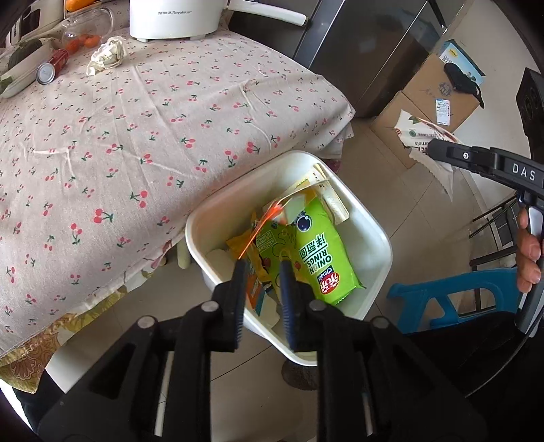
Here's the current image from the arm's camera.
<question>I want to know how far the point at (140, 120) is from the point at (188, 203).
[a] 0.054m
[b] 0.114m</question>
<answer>[b]</answer>
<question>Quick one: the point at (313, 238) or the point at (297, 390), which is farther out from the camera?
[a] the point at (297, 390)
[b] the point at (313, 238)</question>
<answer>[a]</answer>
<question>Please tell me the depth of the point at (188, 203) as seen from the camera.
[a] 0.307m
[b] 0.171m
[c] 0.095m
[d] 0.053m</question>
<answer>[b]</answer>
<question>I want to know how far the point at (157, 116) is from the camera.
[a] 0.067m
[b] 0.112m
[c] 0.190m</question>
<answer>[c]</answer>
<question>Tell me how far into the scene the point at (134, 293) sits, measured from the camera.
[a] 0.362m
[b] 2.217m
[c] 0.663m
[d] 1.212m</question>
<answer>[a]</answer>
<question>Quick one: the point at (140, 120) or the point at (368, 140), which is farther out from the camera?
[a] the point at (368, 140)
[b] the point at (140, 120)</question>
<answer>[a]</answer>
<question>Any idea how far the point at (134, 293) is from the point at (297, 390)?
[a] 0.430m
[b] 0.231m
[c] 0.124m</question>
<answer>[a]</answer>
